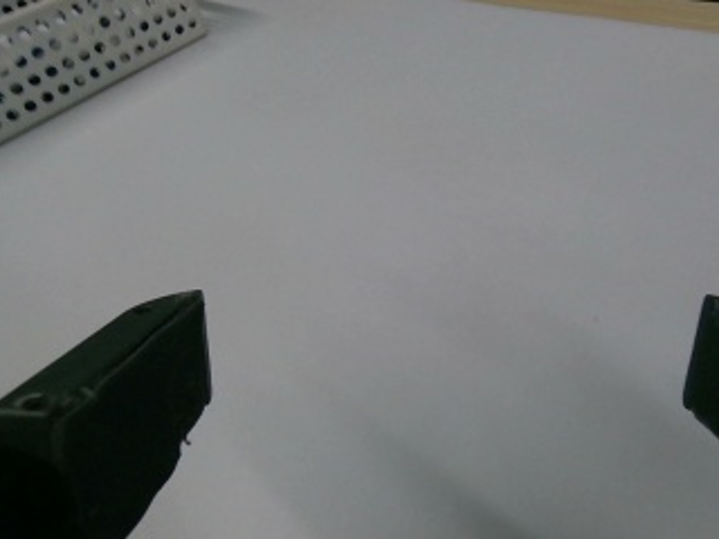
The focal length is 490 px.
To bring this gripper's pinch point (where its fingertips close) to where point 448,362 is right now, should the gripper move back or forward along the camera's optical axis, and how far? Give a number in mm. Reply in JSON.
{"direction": "forward", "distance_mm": 71}

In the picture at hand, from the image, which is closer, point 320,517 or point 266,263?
point 320,517

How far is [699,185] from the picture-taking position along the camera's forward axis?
20.4 centimetres

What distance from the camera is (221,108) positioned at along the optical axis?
1.181 feet

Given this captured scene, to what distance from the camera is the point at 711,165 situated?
0.689 feet

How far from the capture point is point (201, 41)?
0.462 metres

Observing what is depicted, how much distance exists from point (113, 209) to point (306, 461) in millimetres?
212

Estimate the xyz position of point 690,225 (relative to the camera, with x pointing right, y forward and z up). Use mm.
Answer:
(138, 192, 18)

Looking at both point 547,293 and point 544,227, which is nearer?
point 547,293

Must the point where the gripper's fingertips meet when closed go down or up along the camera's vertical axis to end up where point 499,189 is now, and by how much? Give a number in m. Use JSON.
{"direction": "up", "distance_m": 0.045}

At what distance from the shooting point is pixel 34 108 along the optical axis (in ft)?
1.347

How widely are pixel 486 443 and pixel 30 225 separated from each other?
0.995 feet

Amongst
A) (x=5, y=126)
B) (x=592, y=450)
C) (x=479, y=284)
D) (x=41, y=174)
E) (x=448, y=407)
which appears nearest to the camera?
(x=592, y=450)

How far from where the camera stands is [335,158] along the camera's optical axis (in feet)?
0.930

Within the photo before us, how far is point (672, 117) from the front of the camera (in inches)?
9.32

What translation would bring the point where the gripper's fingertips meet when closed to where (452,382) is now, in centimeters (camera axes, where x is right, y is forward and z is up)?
(1.7, 6.5, -3.5)

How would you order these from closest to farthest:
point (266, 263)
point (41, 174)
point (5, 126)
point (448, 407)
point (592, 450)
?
point (592, 450), point (448, 407), point (266, 263), point (41, 174), point (5, 126)

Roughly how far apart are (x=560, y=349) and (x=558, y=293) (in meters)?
0.025

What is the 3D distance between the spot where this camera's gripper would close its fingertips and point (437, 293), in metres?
0.094

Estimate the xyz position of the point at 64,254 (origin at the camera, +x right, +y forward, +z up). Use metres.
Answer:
(-0.166, 0.288, 0.008)

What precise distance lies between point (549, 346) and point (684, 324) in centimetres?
4.8

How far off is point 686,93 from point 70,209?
36.5 centimetres

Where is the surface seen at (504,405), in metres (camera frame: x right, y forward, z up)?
(0.050, 0.166, -0.047)

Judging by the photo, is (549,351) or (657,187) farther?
(657,187)

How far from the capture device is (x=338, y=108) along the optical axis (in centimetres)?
31.9

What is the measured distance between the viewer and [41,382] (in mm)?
64

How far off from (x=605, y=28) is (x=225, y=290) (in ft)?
0.951
